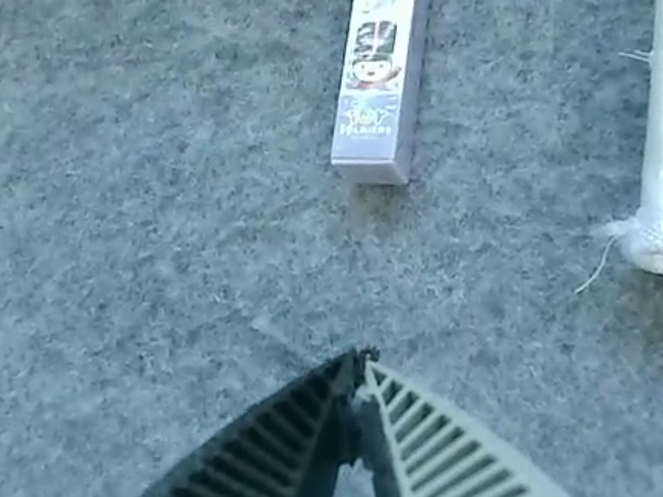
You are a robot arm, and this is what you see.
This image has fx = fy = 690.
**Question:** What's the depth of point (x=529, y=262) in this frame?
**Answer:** 15.9 centimeters

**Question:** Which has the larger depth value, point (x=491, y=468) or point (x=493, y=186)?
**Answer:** point (x=493, y=186)

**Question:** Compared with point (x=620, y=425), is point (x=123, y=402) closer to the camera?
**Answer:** no

